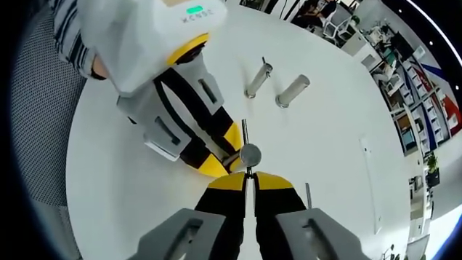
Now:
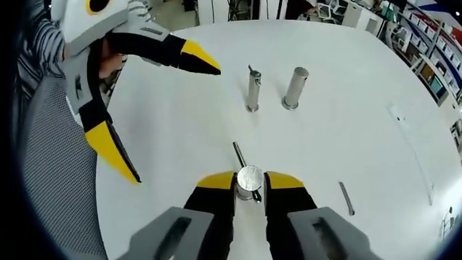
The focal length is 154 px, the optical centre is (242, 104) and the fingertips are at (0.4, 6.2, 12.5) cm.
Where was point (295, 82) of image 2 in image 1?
[295, 86]
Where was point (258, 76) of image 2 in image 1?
[270, 70]
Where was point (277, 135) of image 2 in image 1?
[265, 126]
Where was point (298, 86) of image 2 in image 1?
[296, 90]
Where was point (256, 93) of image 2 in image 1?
[259, 83]
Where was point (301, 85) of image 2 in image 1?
[299, 90]
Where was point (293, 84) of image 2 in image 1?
[292, 86]
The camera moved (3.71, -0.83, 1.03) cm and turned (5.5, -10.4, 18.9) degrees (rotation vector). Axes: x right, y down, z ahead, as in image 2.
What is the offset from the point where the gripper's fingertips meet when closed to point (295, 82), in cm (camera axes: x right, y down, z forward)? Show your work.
Same point in image 1: (295, 86)
Lens distortion: small
Without the rotation = (295, 86) rotated by (-5.5, 10.4, -18.9) degrees = (320, 78)
Shift in x = 320 - 295 = 25 px
Pixels from centre = 320 - 242 = 78 px
Depth = (focal length * move right - pixels from centre * move ahead) / shift = (154 * 3.71 - 78 * 1.03) / 25 = (571.34 - 80.34) / 25 = 491 / 25 = 19.6 cm
Right of the camera: about 7.2 cm
Down from the camera: about -2.9 cm
From the fingertips = (right, down, depth) - fingertips = (7.2, -2.9, 19.6) - (0.4, 6.2, 12.5) = (6.8, -9.1, 7.1) cm
Between the fingers? no
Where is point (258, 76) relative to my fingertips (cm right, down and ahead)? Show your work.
Same point in image 1: (270, 70)
Lens distortion: small
Without the rotation = (270, 70) rotated by (-5.5, 10.4, -18.9) degrees = (288, 72)
Shift in x = 288 - 258 = 30 px
Pixels from centre = 288 - 242 = 46 px
Depth = (focal length * move right - pixels from centre * move ahead) / shift = (154 * 3.71 - 46 * 1.03) / 30 = (571.34 - 47.38) / 30 = 523.96 / 30 = 17.5 cm
Right of the camera: about 2.0 cm
Down from the camera: about -3.2 cm
From the fingertips = (right, down, depth) - fingertips = (2.0, -3.2, 17.5) - (0.4, 6.2, 12.5) = (1.6, -9.4, 5.0) cm
Between the fingers? no
